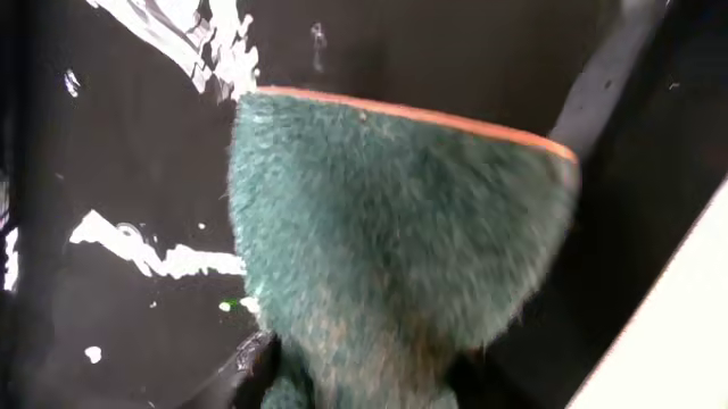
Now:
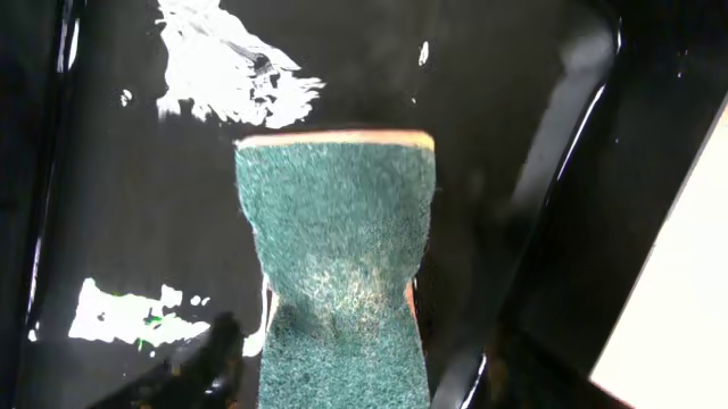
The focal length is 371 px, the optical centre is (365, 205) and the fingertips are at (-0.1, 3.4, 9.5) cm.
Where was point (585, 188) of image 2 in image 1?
[630, 132]
